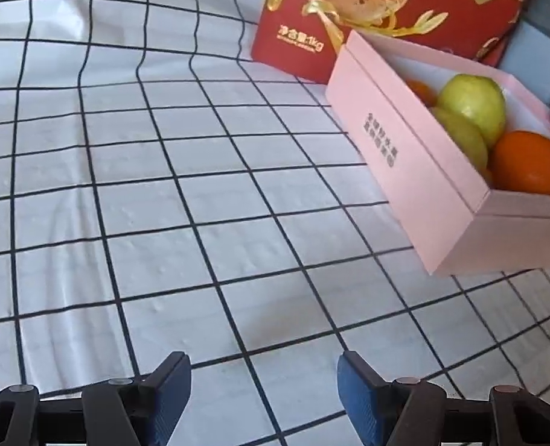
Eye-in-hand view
Please tell me whether the surface at x=492, y=321 or the surface at x=536, y=259 is farther from the camera. Answer: The more distant is the surface at x=536, y=259.
I'd like to know the distance between the surface at x=282, y=121 and the surface at x=492, y=321. [millimeters] Roughly is fine. Answer: 202 mm
Find the distance between the surface at x=282, y=121 and the camera. [millimeters] Roughly is fine. Answer: Close to 331 mm.
the depth at the surface at x=64, y=111 (millimeters)? Roughly is fine. Answer: Approximately 279 mm.
Which is nearer to us in this shot, the surface at x=541, y=139 or the surface at x=519, y=304? Answer: The surface at x=519, y=304, it seems.
How far back from the lens is the surface at x=227, y=58 (millimeters)? Roughly is fine. Answer: 380 mm, roughly.
